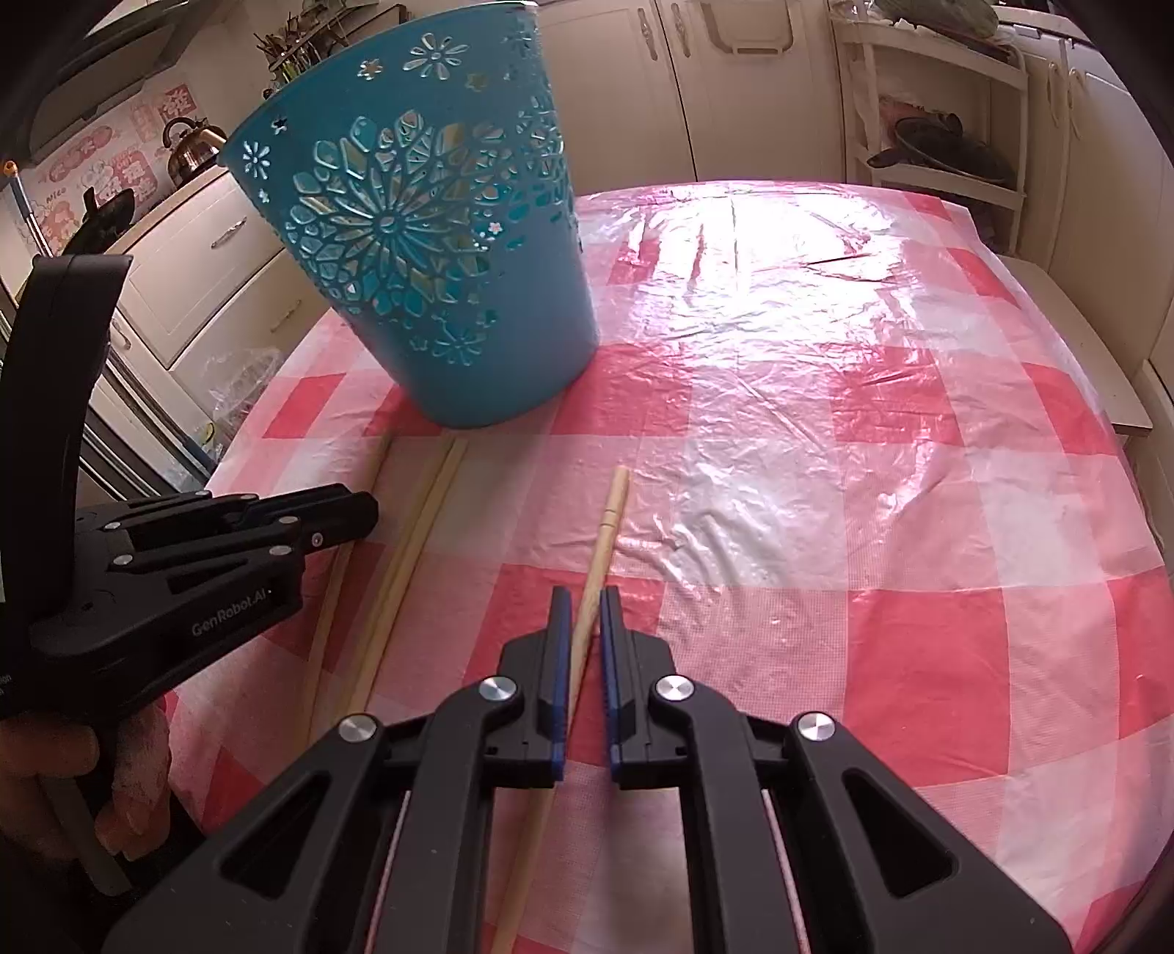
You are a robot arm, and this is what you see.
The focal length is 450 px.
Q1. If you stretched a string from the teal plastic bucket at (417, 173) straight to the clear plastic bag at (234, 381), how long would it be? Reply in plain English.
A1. Straight line: 112.7 cm.

